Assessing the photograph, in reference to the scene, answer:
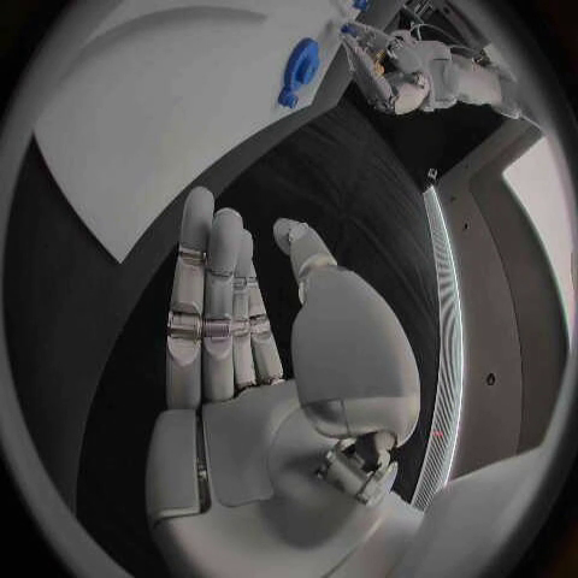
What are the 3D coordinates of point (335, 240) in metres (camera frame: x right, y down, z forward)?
(0.255, -0.193, 0.781)

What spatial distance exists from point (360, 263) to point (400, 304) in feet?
1.37

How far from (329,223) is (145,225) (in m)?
0.80

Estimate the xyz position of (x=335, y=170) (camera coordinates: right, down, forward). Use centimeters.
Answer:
(33.3, -62.1, 93.3)

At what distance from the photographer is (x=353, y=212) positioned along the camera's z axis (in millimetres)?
904

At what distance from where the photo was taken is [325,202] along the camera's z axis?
811 mm

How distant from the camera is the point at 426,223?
162.9cm

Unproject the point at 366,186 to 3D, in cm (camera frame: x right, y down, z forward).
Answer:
(63.1, -63.1, 106.7)

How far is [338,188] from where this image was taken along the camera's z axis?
0.90 metres

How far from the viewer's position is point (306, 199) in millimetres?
754

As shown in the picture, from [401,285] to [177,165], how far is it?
4.144ft

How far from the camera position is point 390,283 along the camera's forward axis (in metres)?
0.92

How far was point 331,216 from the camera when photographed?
80.7 cm

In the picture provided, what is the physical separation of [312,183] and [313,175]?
0.06 metres

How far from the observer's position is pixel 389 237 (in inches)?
40.87

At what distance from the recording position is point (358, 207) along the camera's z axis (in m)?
0.94

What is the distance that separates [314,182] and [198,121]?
84.5cm

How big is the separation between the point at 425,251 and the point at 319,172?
143.6cm
